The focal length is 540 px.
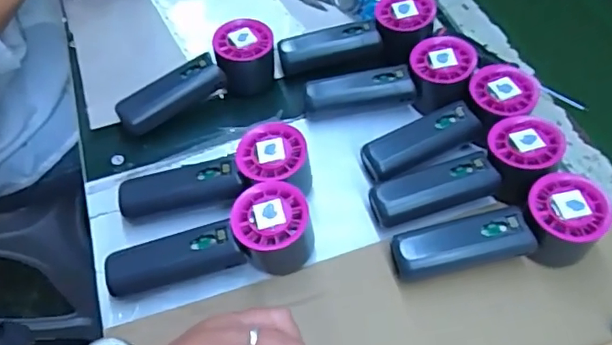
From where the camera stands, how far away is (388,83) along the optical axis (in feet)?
1.624

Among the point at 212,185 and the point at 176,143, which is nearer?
the point at 212,185

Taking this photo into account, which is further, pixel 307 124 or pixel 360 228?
pixel 307 124

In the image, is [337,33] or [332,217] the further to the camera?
[337,33]

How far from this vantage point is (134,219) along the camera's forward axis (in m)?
0.438

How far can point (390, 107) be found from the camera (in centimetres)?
51.0

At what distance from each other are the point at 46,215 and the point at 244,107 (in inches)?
16.75

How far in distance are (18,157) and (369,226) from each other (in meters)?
0.467

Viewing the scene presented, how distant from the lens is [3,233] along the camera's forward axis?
2.630ft

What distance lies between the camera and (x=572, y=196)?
1.301 ft

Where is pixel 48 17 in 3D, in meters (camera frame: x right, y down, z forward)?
(-0.314, -0.190, 0.664)

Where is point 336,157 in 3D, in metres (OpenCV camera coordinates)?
(0.028, -0.013, 0.494)

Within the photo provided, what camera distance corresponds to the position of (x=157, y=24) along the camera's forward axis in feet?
1.967

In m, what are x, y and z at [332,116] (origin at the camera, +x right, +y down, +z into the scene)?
(0.025, -0.053, 0.516)

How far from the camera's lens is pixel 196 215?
450 millimetres

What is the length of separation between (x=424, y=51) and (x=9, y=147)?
50.6 centimetres

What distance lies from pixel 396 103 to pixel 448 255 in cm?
16.5

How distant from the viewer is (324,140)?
0.510 m

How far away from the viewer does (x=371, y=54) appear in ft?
1.729

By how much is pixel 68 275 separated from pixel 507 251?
0.723m

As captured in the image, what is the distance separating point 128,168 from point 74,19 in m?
0.232

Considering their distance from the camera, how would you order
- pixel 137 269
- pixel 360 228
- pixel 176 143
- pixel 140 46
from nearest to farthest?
pixel 137 269 → pixel 360 228 → pixel 176 143 → pixel 140 46

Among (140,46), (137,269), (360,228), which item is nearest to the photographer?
(137,269)
